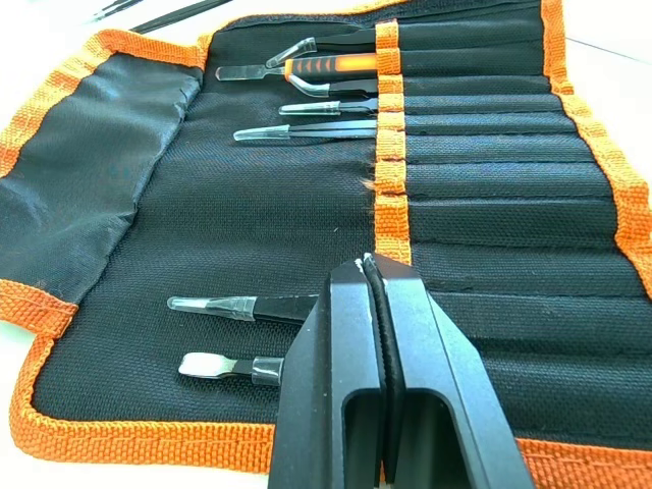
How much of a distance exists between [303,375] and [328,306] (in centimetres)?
1.5

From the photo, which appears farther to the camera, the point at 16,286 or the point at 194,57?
the point at 194,57

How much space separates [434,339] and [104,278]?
0.11 m

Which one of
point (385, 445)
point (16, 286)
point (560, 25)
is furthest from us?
point (560, 25)

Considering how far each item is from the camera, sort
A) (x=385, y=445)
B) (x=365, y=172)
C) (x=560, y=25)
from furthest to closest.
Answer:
1. (x=560, y=25)
2. (x=365, y=172)
3. (x=385, y=445)

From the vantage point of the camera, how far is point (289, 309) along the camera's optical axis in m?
0.11

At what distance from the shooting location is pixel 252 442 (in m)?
0.09

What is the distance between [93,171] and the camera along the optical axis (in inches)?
5.79

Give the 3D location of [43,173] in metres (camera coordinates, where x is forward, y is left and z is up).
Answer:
(0.142, 0.101, 0.024)

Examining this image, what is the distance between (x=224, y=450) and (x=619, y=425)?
8.9 cm

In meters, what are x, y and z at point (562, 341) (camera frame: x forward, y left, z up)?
(0.099, -0.060, -0.025)

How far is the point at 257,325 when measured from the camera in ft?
0.37

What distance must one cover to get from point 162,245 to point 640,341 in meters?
0.14

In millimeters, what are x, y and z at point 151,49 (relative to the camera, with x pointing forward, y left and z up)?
(192, 84, 93)

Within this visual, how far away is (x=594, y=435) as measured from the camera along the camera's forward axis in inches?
3.45

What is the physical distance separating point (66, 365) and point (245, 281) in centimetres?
5.2

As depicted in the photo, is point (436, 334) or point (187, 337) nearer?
point (436, 334)

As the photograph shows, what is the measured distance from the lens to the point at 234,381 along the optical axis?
10.4 centimetres

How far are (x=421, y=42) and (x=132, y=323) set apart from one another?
166mm

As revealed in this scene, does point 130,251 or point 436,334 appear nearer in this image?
point 436,334

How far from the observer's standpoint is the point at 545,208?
0.401 feet

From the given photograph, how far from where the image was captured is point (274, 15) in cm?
20.1

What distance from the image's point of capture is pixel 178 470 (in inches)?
3.56
